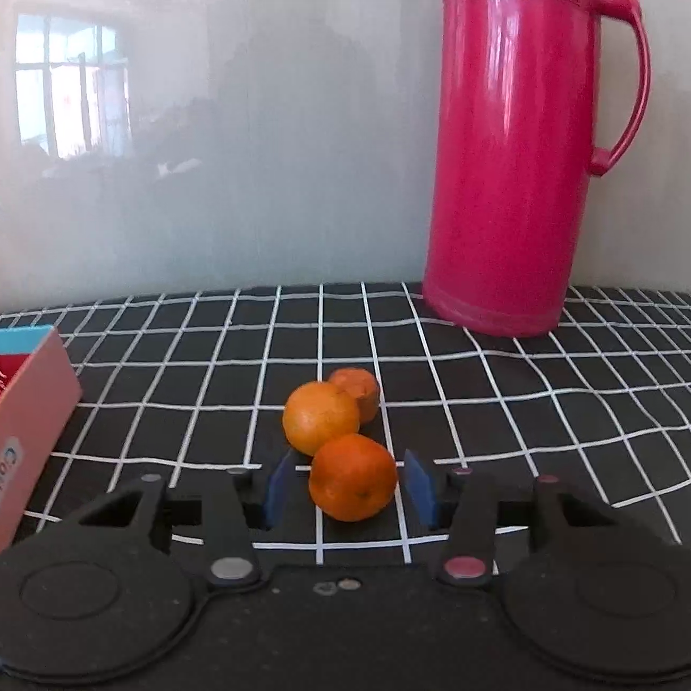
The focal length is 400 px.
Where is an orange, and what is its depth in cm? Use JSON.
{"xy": [354, 473], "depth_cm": 16.1}
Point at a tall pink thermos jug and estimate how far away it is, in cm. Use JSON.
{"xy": [517, 159], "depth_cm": 23.3}
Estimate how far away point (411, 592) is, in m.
0.051
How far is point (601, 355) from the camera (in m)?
0.283
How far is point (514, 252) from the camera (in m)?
0.270
